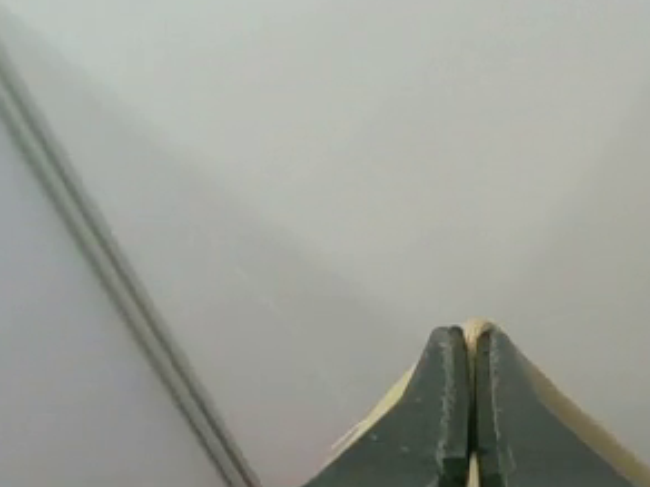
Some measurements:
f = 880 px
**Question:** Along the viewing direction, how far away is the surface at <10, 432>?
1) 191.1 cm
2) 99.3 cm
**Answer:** 2

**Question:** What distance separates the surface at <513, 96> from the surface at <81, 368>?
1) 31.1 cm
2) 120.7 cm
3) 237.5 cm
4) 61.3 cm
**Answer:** 4

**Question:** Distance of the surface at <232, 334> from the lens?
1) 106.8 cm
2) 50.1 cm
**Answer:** 1

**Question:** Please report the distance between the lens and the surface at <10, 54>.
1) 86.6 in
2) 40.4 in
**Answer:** 2

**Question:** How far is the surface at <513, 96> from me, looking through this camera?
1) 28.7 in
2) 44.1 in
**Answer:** 1

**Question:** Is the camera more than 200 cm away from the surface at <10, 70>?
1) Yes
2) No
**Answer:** 2

